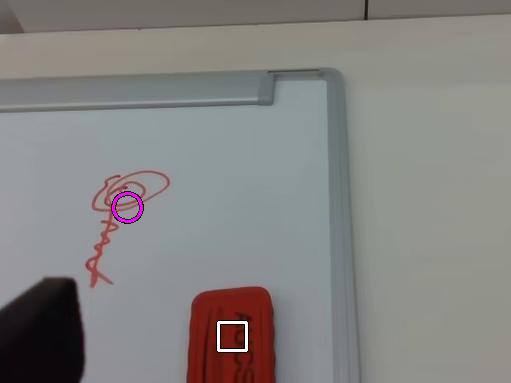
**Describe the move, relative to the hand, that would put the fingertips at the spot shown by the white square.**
3.1 centimetres left / 19.3 centimetres down / 21.9 centimetres forward.

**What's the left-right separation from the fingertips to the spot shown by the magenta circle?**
12.6 centimetres left.

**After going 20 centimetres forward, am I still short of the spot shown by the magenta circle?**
Yes.

